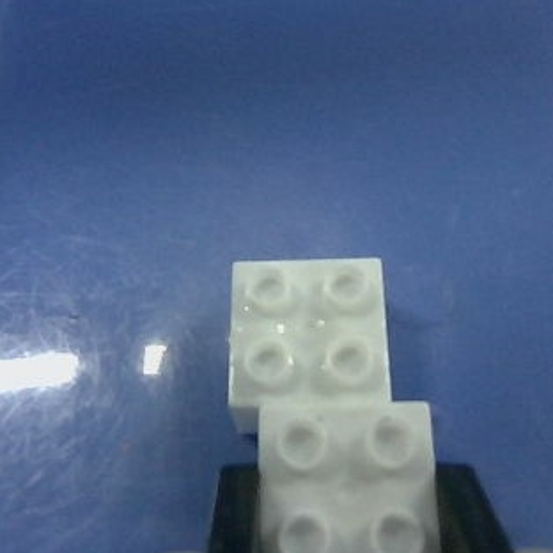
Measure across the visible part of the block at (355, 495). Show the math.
Real span ≈ 3.0 cm
Edge pixels: (261, 497), (435, 495)
Span in pixels = √((435 − 261)² + (497 − 495)²) = 174 px
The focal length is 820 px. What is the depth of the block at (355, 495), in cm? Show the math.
Depth = focal length × real span / span in pixels = 820 × 3.0 / 174 = 14.1 cm
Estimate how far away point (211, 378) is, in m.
0.18
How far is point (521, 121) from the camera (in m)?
0.21
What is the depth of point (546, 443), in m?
0.17
